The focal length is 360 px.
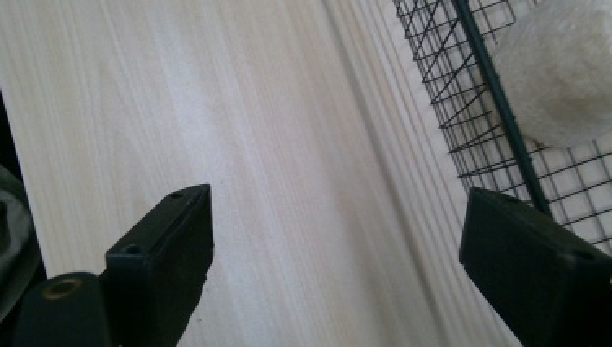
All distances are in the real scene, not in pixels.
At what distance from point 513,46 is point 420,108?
1.96 inches

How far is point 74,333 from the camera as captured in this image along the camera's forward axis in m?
0.05

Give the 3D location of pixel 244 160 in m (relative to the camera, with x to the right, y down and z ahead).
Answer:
(-0.034, -0.007, 0.199)

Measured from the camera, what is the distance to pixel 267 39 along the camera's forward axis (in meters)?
0.20

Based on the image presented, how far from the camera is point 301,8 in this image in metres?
0.20

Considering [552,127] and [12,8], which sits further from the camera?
[12,8]

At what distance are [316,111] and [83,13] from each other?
0.532ft

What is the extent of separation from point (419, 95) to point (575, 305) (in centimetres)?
14.3

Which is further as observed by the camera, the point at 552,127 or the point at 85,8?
the point at 85,8

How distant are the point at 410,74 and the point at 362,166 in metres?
0.06

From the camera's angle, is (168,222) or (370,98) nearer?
(168,222)

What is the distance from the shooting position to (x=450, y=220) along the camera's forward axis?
7.19 inches

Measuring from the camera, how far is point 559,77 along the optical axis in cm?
12.8

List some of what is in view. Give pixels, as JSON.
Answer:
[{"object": "mesh", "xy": [479, 88]}]

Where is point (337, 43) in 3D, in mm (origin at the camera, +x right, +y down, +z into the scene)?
(18, -73, 199)

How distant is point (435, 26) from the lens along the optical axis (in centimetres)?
19.0

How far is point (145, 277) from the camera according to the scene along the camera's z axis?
0.06 m

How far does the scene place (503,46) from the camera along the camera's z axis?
0.17m
